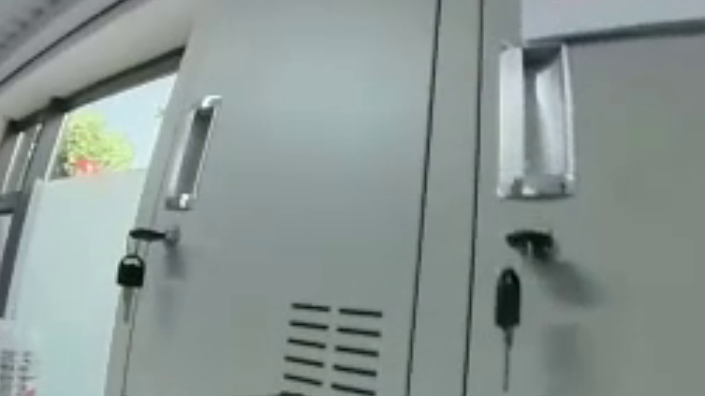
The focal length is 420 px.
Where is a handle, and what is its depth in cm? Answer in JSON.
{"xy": [535, 155], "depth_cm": 22.9}
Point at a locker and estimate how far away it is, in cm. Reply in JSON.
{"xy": [285, 192], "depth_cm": 29.5}
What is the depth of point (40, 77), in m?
2.05
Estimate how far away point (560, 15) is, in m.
0.25
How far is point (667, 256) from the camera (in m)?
0.19
